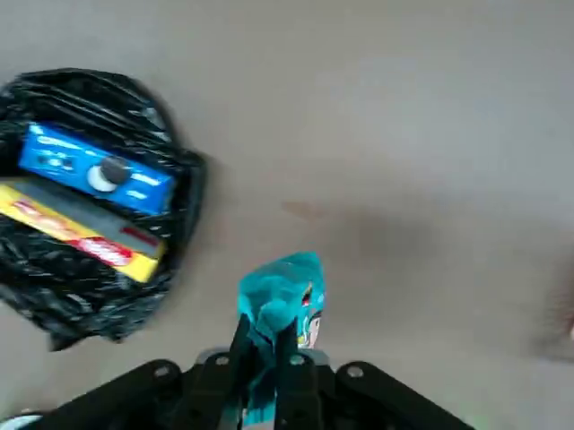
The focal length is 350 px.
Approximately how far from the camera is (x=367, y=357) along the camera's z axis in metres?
0.674

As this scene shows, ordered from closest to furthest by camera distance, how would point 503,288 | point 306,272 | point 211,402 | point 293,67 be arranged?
1. point 211,402
2. point 306,272
3. point 293,67
4. point 503,288

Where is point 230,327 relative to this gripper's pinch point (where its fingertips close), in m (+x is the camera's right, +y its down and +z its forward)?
(-0.094, 0.138, 0.452)

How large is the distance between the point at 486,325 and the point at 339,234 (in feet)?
1.247

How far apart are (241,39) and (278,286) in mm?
430

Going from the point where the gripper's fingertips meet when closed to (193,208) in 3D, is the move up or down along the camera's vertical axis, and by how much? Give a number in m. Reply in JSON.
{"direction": "up", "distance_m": 0.067}

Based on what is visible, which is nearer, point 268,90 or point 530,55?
point 268,90

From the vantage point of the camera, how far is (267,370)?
12.5 cm

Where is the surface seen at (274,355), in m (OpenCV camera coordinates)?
(-0.005, 0.049, 0.125)

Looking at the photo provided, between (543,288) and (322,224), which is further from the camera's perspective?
(543,288)

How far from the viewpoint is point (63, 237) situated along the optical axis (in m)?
0.425

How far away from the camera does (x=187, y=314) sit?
1.930 feet

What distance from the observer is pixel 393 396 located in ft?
0.299

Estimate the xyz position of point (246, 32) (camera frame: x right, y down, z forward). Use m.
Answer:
(-0.058, -0.255, 0.471)

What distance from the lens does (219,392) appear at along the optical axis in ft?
0.300

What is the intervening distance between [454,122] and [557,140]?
0.199 m

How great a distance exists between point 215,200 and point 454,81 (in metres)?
0.410

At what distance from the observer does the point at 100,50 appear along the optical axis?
1.484ft

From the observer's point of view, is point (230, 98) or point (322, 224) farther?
point (322, 224)

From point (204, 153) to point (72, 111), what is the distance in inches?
6.76

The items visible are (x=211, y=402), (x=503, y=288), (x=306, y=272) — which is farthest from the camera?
(x=503, y=288)

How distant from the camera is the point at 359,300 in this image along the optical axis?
0.631 meters

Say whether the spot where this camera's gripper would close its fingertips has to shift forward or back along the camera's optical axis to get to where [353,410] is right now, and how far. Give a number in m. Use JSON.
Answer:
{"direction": "back", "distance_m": 0.056}

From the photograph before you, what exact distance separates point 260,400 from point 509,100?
0.621m

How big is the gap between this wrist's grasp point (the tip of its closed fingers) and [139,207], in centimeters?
37.1

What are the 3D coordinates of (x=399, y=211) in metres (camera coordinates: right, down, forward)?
(0.188, -0.014, 0.588)

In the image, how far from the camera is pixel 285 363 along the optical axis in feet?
0.359
